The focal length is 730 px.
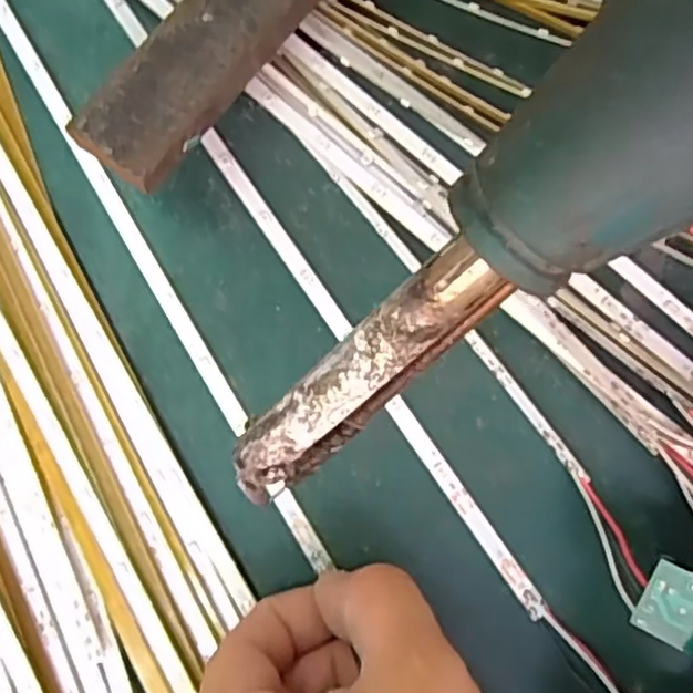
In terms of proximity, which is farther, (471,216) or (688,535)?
(688,535)

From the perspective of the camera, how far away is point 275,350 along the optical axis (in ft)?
0.807

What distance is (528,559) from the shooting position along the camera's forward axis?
239mm

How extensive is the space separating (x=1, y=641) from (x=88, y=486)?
0.049 metres

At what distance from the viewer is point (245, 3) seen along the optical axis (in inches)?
8.70

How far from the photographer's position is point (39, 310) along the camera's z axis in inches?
9.61

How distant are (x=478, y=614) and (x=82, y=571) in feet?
0.409

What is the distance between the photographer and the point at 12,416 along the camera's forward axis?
243mm

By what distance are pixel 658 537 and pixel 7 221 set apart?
0.234 m

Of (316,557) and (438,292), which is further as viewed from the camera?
(316,557)

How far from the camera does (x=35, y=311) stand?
0.800ft

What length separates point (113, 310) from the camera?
249 millimetres

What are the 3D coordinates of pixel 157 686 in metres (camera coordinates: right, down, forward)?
(-0.057, 0.101, 0.237)

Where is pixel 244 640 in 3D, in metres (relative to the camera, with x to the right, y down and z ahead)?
(-0.028, 0.080, 0.216)

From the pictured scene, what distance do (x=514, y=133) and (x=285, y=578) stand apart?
17.1 centimetres

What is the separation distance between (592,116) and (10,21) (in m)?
0.238

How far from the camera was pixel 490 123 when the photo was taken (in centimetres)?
24.1

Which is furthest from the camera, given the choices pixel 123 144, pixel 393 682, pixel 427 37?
pixel 427 37

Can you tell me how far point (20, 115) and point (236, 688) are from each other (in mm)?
199

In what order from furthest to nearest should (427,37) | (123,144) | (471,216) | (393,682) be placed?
(427,37) > (123,144) > (393,682) > (471,216)

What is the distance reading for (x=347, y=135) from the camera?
240mm

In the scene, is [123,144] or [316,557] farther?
[316,557]

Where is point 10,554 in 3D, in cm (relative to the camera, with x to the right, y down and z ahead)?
(-10.5, 6.4, 24.1)
